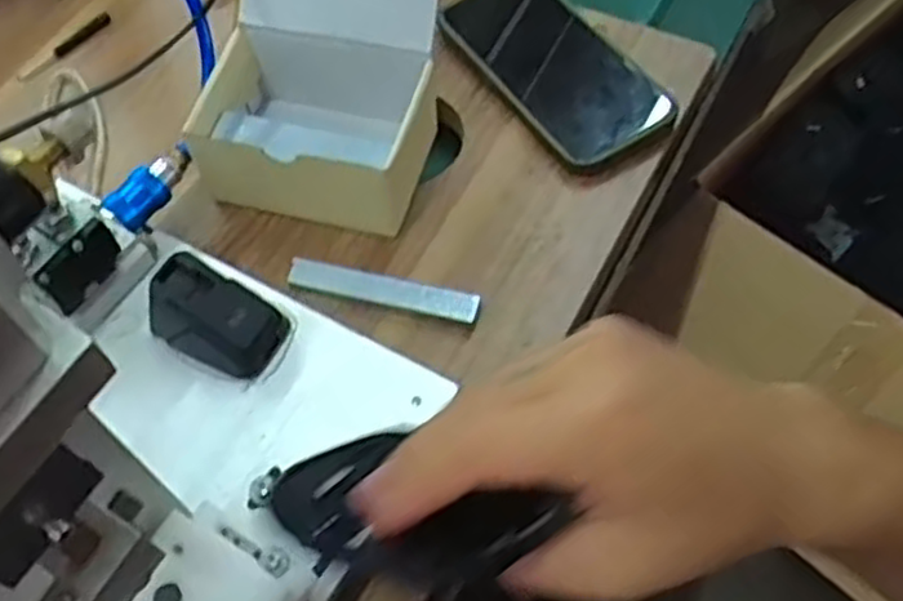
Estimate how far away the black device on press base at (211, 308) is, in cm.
43.6
